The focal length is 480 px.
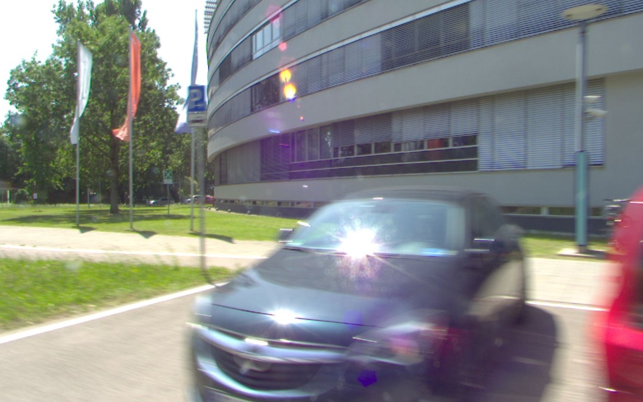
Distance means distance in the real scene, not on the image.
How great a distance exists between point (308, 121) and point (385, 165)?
5479 millimetres

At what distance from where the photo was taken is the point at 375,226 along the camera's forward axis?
499cm

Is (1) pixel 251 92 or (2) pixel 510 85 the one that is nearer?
(2) pixel 510 85

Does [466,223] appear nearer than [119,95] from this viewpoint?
Yes

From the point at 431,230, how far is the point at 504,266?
1.68 metres

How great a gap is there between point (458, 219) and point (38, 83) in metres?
27.5

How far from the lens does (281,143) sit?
1143 inches

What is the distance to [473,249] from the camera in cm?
347

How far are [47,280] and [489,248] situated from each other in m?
6.62

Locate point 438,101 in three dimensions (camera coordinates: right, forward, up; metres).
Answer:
(4.47, 18.48, 3.65)

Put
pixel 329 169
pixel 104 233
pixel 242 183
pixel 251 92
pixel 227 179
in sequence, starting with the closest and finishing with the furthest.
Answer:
pixel 104 233 < pixel 329 169 < pixel 251 92 < pixel 242 183 < pixel 227 179

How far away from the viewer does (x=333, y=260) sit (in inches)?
135

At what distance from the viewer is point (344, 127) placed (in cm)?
2371

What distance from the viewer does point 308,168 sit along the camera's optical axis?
26315 mm

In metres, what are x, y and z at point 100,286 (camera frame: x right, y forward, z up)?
(-3.27, 7.19, -1.21)

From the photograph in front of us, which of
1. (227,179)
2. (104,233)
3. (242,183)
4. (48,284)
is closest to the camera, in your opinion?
(48,284)

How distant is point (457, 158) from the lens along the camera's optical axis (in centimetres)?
1883

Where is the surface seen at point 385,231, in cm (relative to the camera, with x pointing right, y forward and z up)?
(54, 409, -25)

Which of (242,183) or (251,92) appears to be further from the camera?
(242,183)

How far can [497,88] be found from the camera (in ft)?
54.7

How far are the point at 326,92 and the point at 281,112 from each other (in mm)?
4366

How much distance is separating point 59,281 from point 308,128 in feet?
62.9

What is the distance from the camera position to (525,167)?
55.2 feet
